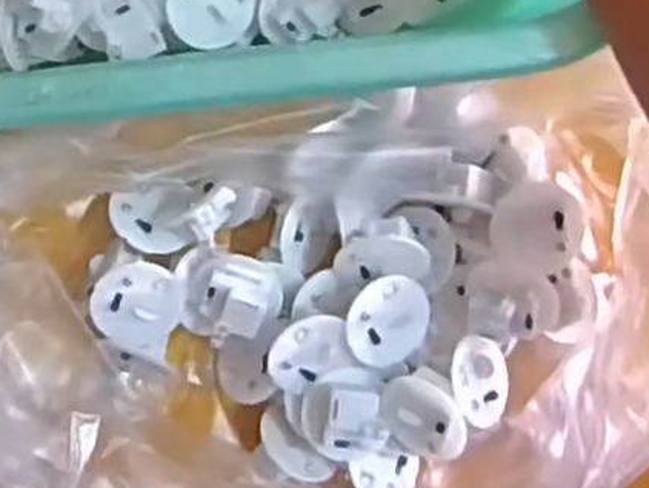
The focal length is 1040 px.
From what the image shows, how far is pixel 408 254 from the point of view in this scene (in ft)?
1.208

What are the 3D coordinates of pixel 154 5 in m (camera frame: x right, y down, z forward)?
(-0.059, -0.082, 0.354)

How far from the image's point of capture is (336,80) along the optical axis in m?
0.309

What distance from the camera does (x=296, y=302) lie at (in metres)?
0.375

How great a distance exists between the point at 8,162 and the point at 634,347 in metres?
0.221

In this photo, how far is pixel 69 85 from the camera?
30.2 centimetres

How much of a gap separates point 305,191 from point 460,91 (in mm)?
67

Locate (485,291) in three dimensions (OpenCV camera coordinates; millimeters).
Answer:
(55, 16, 359)

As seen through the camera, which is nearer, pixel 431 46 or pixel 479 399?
pixel 431 46

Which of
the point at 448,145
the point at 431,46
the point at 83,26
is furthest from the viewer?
the point at 448,145

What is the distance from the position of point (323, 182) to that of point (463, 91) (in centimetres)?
6.1

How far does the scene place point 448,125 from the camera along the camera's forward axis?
0.382 meters

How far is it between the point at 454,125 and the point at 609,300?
84mm

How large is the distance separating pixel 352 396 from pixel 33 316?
4.89 inches

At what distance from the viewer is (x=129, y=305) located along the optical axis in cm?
36.9

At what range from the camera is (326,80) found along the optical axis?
30.9 cm

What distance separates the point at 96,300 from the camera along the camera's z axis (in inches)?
14.46

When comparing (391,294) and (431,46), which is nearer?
(431,46)

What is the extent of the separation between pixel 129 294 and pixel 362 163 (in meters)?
0.096

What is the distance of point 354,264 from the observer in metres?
0.370

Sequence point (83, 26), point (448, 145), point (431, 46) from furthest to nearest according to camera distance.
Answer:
point (448, 145), point (83, 26), point (431, 46)

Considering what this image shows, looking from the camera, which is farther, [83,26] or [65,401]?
[65,401]

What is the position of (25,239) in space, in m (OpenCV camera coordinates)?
(-0.113, -0.002, 0.387)
